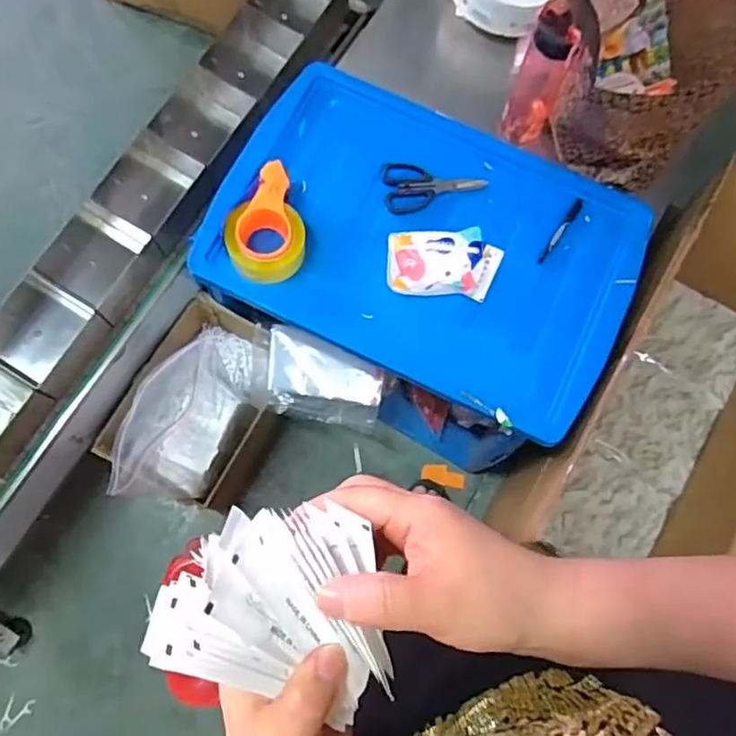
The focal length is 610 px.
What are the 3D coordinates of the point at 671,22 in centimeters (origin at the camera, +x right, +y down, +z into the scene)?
(50.1, -56.6, 105.5)

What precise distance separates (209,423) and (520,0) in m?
0.961

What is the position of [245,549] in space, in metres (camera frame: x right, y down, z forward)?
(-0.053, 0.079, 0.257)

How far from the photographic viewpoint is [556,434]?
905mm

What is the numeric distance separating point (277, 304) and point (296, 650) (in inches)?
29.46

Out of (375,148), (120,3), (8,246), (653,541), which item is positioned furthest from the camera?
(120,3)

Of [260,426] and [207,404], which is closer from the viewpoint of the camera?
[207,404]

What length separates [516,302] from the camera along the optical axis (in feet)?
3.234

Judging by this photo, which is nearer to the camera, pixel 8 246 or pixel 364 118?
pixel 364 118

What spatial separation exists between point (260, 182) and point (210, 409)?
37.6cm

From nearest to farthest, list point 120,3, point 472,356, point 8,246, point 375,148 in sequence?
point 472,356 < point 375,148 < point 8,246 < point 120,3

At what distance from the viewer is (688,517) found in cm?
116.5

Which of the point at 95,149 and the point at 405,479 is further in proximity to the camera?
the point at 95,149

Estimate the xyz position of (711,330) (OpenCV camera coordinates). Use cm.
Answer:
(77.3, -8.0, 138.4)

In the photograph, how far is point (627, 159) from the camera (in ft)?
3.390

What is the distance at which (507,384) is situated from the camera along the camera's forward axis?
36.57 inches

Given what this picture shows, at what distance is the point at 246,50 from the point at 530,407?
923mm

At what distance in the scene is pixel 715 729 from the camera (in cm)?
35.9

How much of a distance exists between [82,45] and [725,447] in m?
1.809

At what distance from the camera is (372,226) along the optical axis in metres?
1.009

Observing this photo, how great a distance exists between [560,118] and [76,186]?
113.0 centimetres

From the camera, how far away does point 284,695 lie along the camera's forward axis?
0.257 metres

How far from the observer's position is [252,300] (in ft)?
3.157
